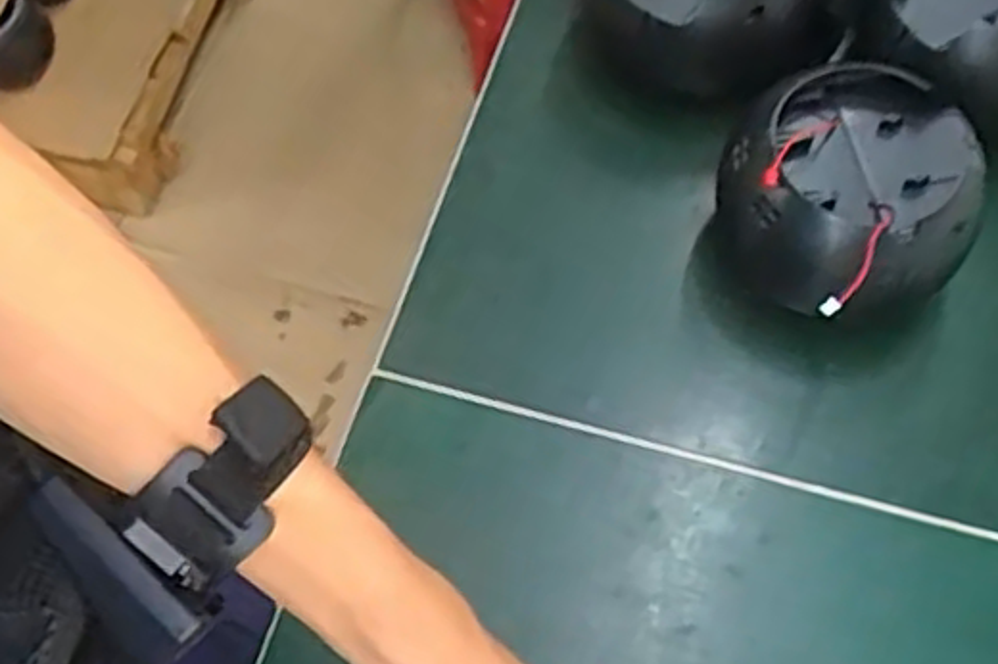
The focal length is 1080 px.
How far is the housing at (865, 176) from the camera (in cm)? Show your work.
Opposite edges: (715, 190), (986, 190)
Actual span ~ 14.1 cm
Span in pixels = 986 - 715 = 271 px
Depth = focal length * actual span / span in pixels = 1080 * 14.1 / 271 = 56.2 cm
